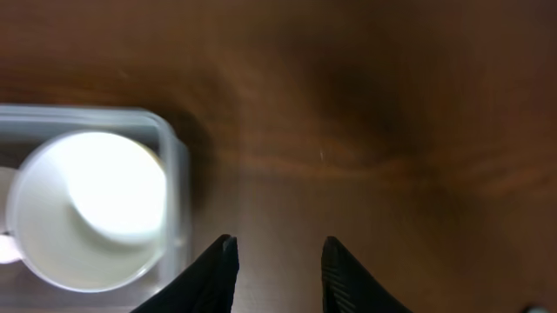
Operator: Would the white bowl at (80, 256) remain out ahead of the end effector after it moves 2 inches forward? True or false?
Robot: True.
Operator: Would the container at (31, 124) remain out ahead of the end effector after it moves 12 inches forward? True or false?
Robot: False.
Operator: Does the end effector have to travel left to line up with the white bowl at (80, 256)? True or false?
Robot: True.
